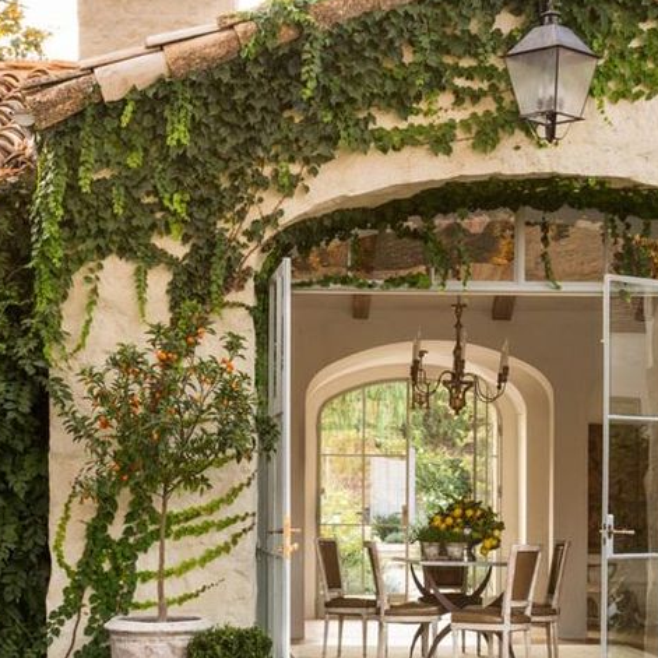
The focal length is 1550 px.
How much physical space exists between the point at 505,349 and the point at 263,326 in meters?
4.56

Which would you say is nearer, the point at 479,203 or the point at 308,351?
the point at 479,203

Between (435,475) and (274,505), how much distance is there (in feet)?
33.4

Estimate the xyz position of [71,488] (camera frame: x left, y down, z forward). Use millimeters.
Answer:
(1329, 824, 8051)

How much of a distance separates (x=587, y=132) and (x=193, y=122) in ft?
6.90

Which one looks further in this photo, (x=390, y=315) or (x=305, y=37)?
(x=390, y=315)

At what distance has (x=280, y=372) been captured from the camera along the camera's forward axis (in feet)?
26.1

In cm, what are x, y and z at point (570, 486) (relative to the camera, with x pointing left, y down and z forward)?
(-238, 156, 1532)

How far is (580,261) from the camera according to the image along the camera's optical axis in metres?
9.09

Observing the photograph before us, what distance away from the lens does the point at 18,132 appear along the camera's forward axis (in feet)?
30.9

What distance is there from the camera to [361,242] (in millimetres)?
8990

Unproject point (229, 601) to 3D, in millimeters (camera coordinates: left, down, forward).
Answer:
(517, 1420, 8110)

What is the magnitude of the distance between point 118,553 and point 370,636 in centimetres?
755

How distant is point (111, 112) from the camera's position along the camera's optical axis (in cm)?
806

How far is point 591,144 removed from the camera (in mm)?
8324

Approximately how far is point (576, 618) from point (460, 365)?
3.36 metres

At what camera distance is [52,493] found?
808 centimetres

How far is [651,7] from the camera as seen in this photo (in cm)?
827

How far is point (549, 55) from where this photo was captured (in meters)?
7.72

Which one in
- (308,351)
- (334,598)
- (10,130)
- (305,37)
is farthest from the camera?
(308,351)

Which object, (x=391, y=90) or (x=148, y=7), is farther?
(x=148, y=7)

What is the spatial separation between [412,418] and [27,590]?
1062 centimetres

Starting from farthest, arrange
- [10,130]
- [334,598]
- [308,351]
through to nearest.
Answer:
1. [308,351]
2. [334,598]
3. [10,130]
